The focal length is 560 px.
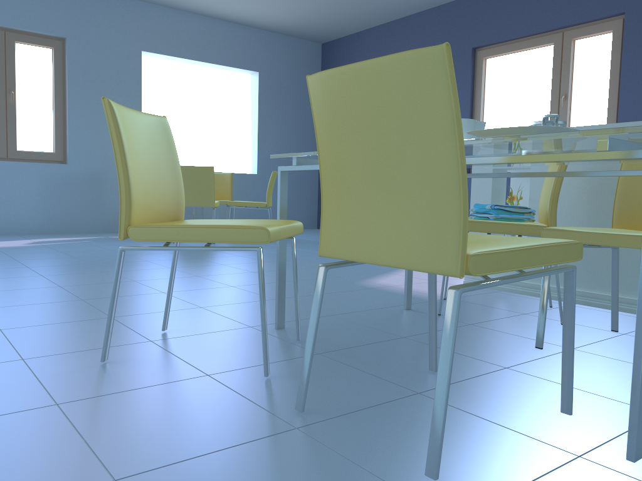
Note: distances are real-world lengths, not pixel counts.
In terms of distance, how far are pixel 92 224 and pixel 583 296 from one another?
4.94m

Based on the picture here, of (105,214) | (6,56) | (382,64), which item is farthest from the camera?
(105,214)

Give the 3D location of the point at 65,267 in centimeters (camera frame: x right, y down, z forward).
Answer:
(-150, 16, 326)

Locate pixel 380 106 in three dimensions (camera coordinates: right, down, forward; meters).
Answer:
(0.10, -0.23, 0.96)

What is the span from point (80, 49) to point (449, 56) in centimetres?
571

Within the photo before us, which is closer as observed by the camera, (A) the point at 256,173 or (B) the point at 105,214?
(B) the point at 105,214

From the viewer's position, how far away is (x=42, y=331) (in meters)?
1.79

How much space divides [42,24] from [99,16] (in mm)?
569

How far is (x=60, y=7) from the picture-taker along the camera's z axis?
5.51 metres

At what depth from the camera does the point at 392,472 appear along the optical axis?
36.7 inches

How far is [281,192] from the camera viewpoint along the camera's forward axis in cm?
186

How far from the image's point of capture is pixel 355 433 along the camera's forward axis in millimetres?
1083

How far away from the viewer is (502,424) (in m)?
1.14

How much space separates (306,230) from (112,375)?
5886mm

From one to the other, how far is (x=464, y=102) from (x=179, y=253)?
10.8ft

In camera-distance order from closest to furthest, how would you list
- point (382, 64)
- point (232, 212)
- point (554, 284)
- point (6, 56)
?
point (382, 64), point (554, 284), point (6, 56), point (232, 212)

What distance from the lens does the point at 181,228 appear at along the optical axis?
140 centimetres

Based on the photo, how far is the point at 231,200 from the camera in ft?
21.1

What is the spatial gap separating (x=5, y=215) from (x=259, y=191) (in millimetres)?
2859

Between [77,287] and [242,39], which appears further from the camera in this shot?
[242,39]

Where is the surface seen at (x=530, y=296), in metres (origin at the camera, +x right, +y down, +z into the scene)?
(1.01, 0.27, 2.68)

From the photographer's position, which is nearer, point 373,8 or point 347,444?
point 347,444

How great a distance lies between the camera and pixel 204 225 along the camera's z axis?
55.0 inches
